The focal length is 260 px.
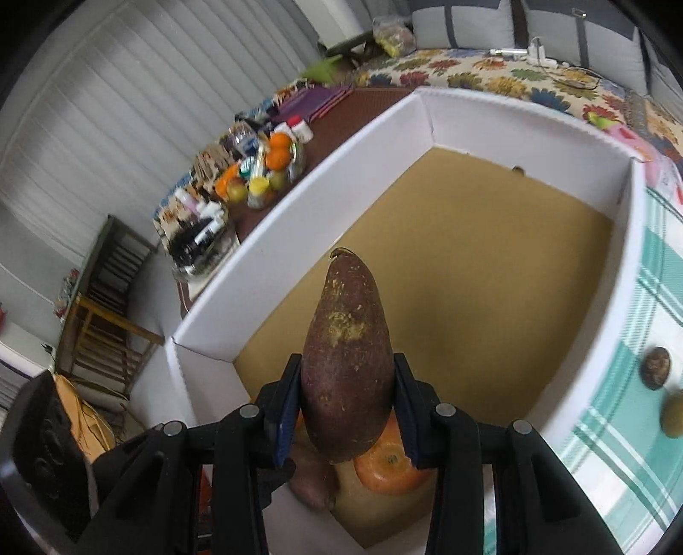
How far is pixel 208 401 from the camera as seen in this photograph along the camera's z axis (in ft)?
0.743

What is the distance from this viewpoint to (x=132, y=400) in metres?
1.432

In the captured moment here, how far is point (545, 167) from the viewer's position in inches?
8.70

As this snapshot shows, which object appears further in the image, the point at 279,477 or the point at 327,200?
the point at 327,200

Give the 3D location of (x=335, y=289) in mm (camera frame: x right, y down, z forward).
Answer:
(-4, -2, 98)

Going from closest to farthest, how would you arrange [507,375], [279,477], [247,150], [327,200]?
1. [279,477]
2. [507,375]
3. [327,200]
4. [247,150]

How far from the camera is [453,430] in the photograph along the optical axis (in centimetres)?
6.5

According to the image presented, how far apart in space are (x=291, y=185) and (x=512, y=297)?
558mm

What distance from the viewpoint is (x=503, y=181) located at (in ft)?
0.874

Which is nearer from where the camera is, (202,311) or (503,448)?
(503,448)

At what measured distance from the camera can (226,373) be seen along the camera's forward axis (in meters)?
0.299

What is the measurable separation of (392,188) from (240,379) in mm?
329

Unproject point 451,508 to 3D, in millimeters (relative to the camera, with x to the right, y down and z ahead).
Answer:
(24, 48, 40)

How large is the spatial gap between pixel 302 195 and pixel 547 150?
11.50 inches

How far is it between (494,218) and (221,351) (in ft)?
1.204

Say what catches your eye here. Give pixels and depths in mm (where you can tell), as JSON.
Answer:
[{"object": "orange", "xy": [391, 465], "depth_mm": 152}, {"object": "green-checked cloth", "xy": [619, 427]}, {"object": "long brown-purple fruit", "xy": [348, 363], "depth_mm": 87}, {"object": "white box", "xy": [299, 222], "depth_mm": 284}]

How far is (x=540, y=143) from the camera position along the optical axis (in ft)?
0.664

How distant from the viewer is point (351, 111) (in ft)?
2.313
